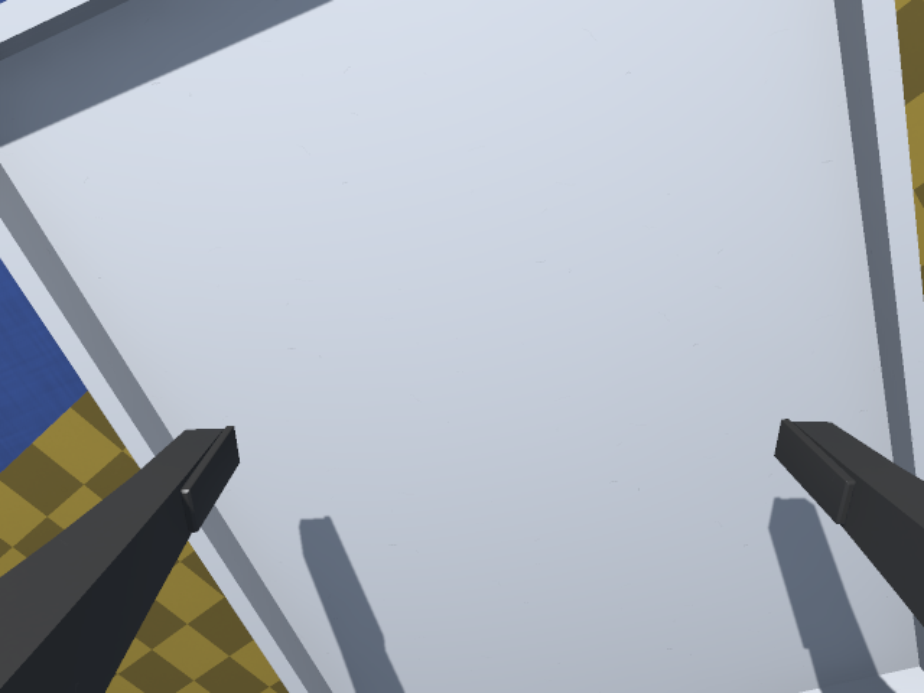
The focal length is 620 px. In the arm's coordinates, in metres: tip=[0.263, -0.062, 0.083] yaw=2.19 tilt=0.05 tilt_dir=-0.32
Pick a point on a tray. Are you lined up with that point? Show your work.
Tray: at (493, 319)
Going straight down, the gripper lands at: (504, 392)
Gap right in the picture ≈ -0.002 m
Gap up in the picture ≈ 0.018 m
Picture right, in the arm's axes = (cos(yaw), sin(yaw)) = (cos(2.19), sin(2.19)) = (-0.580, 0.814)
Picture up, in the arm's axes = (-sin(yaw), cos(yaw)) = (-0.814, -0.580)
Move = gap right × picture right + gap up × picture up = -0.002 × (-0.580, 0.814) + 0.018 × (-0.814, -0.580) = (-0.013, -0.012) m
Goal = tip + move = (0.263, -0.062) + (-0.013, -0.012) = (0.250, -0.074) m
Distance to move = √((-0.013)² + (-0.012)²) = 0.018 m
Lined up (within 0.02 m)? 0.018 < 0.02, so yes
